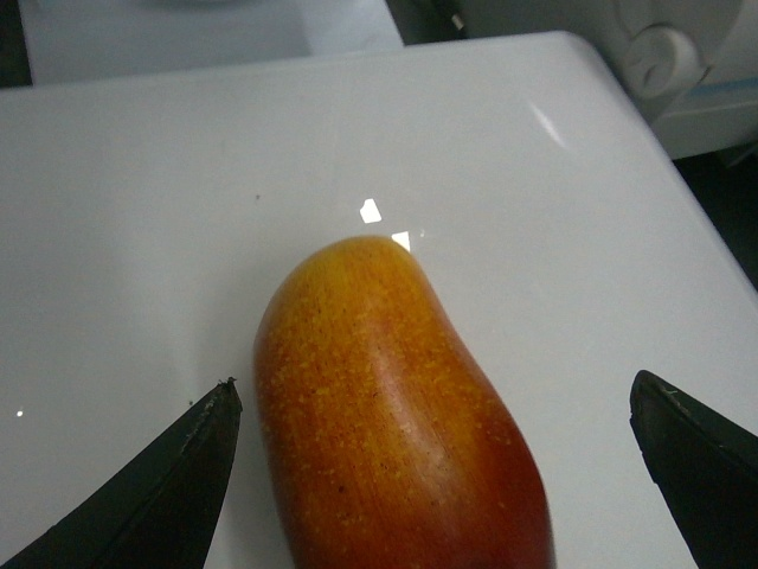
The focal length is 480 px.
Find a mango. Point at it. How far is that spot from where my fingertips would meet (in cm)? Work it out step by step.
Where the fingertips would meet: pixel (433, 401), depth ~ 10.0 cm
Mango: pixel (400, 462), depth ~ 9.6 cm
Forward = object depth - fingertip depth = 9.6 - 10.0 = -0.4 cm
Right of the fingertips ~ -0.7 cm
Down from the fingertips ~ 1.2 cm
Distance = sqrt(forward**2 + right**2 + down**2) = sqrt((-0.4)**2 + (-0.7)**2 + 1.2**2) = 1.4 cm
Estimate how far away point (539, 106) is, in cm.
23.1
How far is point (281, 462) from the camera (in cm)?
10.2
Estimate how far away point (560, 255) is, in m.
0.204
